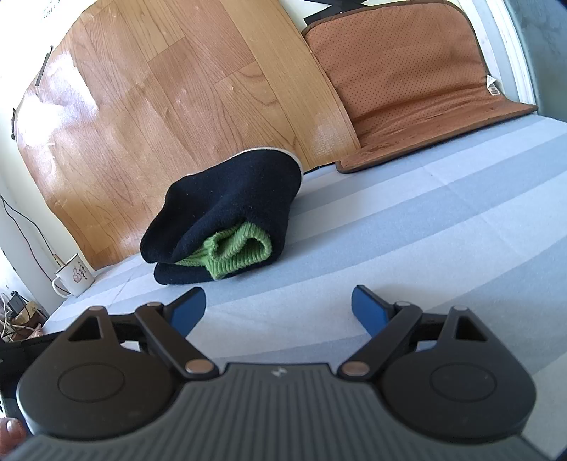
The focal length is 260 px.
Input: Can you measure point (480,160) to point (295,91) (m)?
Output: My estimate is 0.320 m.
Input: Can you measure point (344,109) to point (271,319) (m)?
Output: My estimate is 0.372 m.
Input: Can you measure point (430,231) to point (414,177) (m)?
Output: My estimate is 0.101 m.
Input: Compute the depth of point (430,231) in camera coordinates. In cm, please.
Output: Somewhere near 18.9 cm.
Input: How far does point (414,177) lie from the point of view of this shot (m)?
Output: It's 0.266 m away.
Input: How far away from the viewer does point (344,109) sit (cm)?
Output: 41.8 cm, roughly.
